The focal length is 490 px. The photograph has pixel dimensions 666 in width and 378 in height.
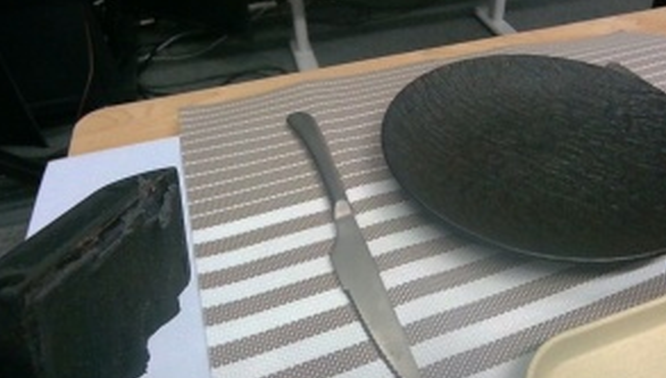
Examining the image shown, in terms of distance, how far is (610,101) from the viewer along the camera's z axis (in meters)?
0.333

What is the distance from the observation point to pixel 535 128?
0.327 metres

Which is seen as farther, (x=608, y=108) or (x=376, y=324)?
(x=608, y=108)

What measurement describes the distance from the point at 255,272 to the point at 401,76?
0.757 ft

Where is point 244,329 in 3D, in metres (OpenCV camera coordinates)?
(-0.041, 0.067, 0.242)

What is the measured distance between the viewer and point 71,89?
4.363ft

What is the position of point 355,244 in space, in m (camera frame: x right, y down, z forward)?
(0.013, 0.031, 0.274)

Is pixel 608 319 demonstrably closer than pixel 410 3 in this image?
Yes

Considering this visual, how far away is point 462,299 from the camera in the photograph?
0.243 metres

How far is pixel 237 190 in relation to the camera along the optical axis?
0.318 meters

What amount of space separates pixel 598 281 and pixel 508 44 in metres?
0.304

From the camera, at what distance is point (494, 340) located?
0.739 feet

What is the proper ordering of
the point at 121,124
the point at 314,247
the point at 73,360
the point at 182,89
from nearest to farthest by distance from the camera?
the point at 73,360
the point at 314,247
the point at 121,124
the point at 182,89

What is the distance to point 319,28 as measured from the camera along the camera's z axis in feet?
6.232

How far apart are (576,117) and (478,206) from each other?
122mm

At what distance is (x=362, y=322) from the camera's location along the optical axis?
0.783ft

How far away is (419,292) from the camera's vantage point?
24.8cm

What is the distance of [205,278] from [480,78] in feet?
0.787

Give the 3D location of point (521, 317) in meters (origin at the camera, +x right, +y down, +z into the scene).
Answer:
(0.092, 0.062, 0.233)

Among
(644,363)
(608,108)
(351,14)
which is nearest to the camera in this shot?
(644,363)

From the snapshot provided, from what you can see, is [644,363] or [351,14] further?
[351,14]

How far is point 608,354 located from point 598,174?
0.121 metres
